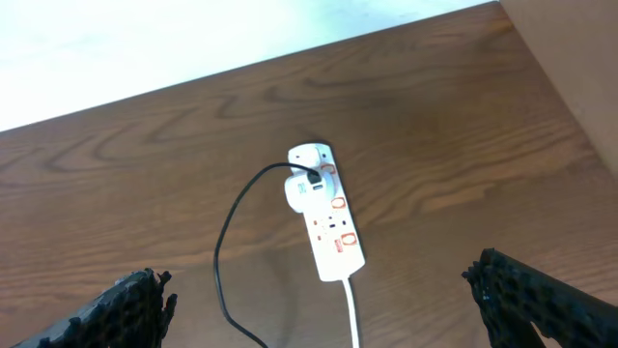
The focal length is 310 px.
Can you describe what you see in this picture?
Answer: A white power strip with a white adapter and a black cable plugged in lies on a brown wood-grain surface, with two dark textured gripper fingers at the lower corners.
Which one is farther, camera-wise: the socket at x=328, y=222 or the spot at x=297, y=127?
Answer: The spot at x=297, y=127
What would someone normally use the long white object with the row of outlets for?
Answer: It is used to supply electricity to several devices at once.
